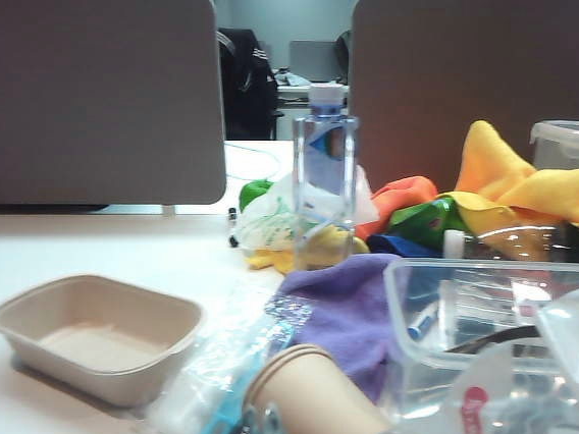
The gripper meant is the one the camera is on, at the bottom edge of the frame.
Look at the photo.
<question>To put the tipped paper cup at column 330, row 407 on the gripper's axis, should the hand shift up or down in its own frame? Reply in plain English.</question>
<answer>In the gripper's frame, the vertical direction toward the tipped paper cup at column 330, row 407 is down.</answer>
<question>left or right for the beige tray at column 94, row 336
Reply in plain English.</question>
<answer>The beige tray at column 94, row 336 is positioned to the gripper's left.</answer>
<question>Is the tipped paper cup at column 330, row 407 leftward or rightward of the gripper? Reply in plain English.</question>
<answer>The side of the gripper that the tipped paper cup at column 330, row 407 is on is the right.</answer>
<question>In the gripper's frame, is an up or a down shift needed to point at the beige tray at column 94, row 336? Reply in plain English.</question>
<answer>In the gripper's own frame, pointing straight at the beige tray at column 94, row 336 requires the gripper to move down.</answer>
